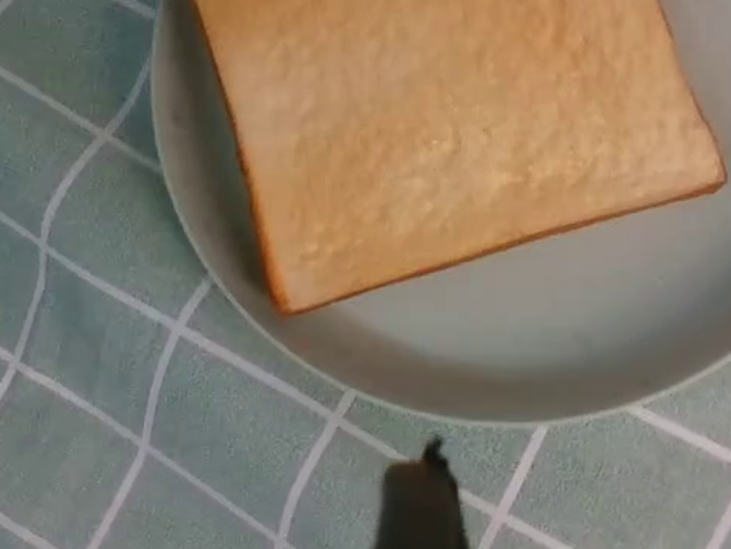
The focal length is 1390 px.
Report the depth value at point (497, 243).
33.8 centimeters
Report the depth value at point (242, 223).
37.6 centimeters
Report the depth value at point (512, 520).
35.0 centimeters
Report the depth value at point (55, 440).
38.5 centimeters
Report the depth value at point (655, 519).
34.2 centimeters
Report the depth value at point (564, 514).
34.7 centimeters
